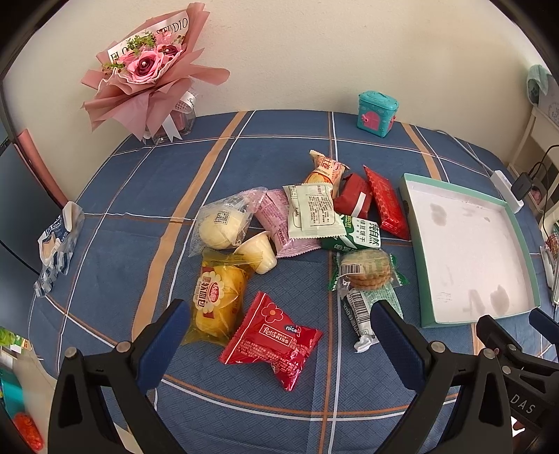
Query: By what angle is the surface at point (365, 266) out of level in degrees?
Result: 29°
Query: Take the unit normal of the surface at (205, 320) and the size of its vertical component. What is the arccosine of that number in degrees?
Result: 26°
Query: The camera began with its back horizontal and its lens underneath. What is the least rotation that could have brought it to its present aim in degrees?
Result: 36°
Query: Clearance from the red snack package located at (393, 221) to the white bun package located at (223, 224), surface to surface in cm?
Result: 14.2 cm
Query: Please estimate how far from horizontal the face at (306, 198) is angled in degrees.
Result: 11°
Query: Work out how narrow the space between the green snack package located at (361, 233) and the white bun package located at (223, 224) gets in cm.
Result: 7.9 cm
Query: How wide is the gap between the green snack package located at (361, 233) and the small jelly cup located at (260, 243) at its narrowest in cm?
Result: 5.7 cm
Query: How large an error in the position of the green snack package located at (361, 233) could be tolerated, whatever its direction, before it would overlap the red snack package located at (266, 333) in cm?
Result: 9.0 cm
